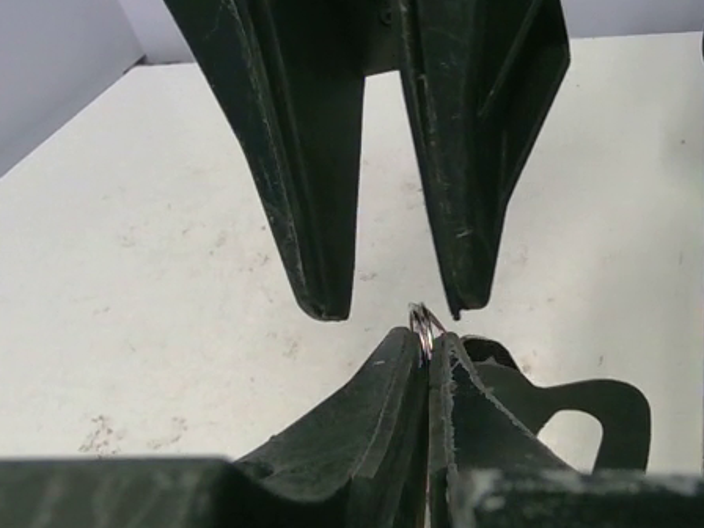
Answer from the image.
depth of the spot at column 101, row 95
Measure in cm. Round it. Its depth is about 92 centimetres.
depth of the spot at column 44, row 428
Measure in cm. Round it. Its depth is about 46 centimetres.
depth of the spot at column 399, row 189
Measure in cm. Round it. Its depth is about 55 centimetres.
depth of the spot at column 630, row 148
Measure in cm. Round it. Its depth is about 51 centimetres.
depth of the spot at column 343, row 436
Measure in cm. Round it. Its depth is about 9 centimetres.
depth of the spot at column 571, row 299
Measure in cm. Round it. Its depth is about 41 centimetres.
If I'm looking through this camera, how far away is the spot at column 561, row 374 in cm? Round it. 38 centimetres or so.
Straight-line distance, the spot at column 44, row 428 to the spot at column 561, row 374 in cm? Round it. Close to 33 centimetres.
